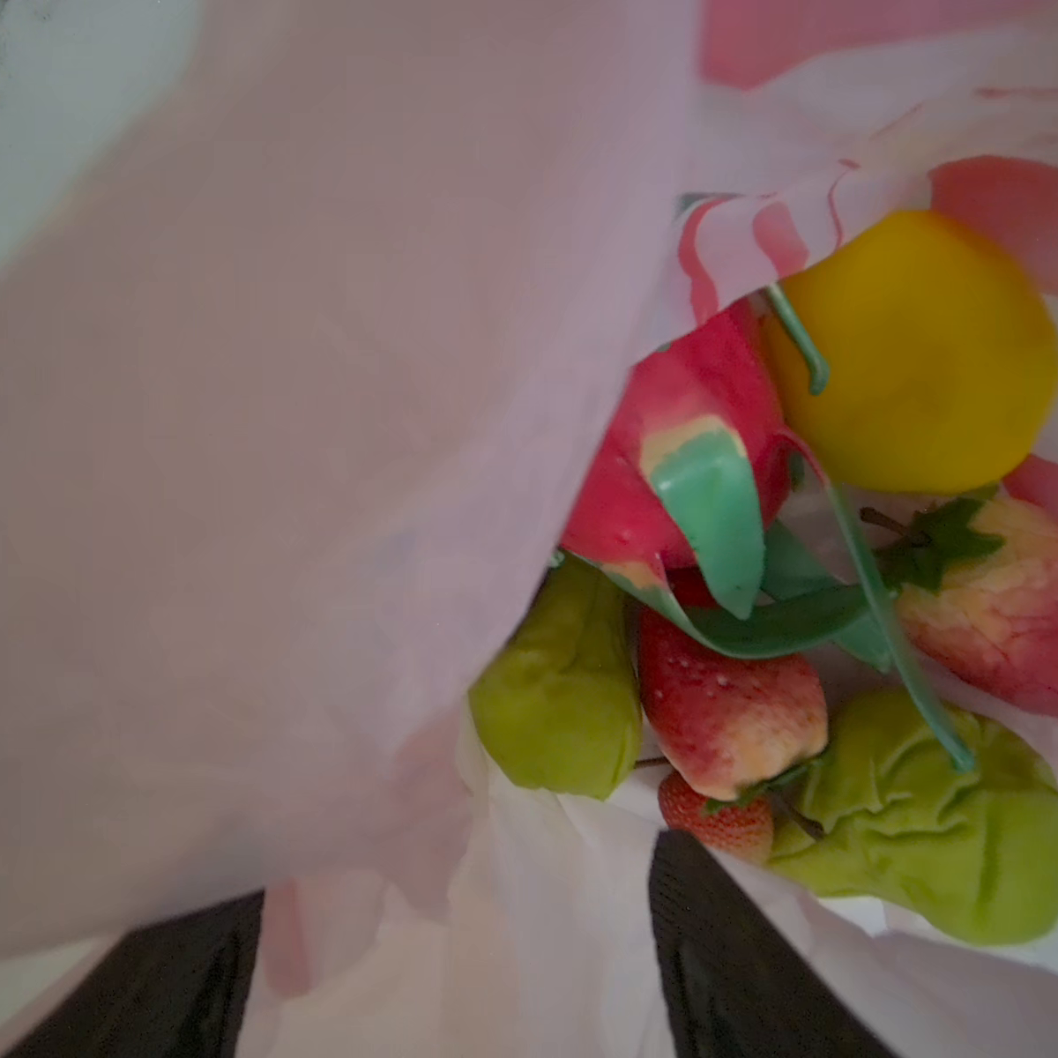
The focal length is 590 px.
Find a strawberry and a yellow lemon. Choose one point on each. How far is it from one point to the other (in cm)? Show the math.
Strawberry: at (1015, 607), depth ≈ 17.0 cm
Yellow lemon: at (920, 310), depth ≈ 16.5 cm
Offset across the image ≈ 8.5 cm
Depth offset = 17.0 - 16.5 = 0.5 cm
Total distance = √(offset across the image² + depth offset²) = √(8.5² + 0.5²) = 8.5 cm
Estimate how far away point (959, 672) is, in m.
0.186
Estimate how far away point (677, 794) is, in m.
0.223
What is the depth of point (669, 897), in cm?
8.7
